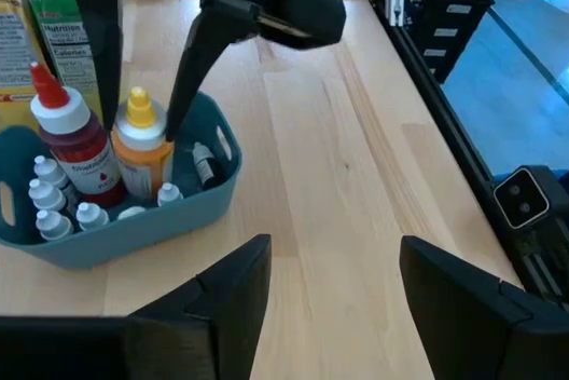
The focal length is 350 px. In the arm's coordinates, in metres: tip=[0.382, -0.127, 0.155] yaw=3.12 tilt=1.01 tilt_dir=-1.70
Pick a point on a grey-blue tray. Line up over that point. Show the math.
Grey-blue tray: at (176, 211)
Where the gripper would land: (279, 360)
Offset right in the image ≈ -0.078 m
Offset up in the image ≈ 0.077 m
Image right, in the arm's axes = (cos(yaw), sin(yaw)) = (cos(3.12), sin(3.12)) = (-1.000, 0.022)
Image up, in the arm's axes = (-sin(yaw), cos(yaw)) = (-0.022, -1.000)
Move = offset right × image right + offset up × image up = -0.078 × (-1.000, 0.022) + 0.077 × (-0.022, -1.000) = (0.076, -0.079) m
Target = tip + move = (0.382, -0.127) + (0.076, -0.079) = (0.458, -0.206) m
Distance to move = √(0.076² + (-0.079)²) = 0.110 m
Lined up to begin with (within 0.02 m)? 0.110 ≥ 0.02, so no
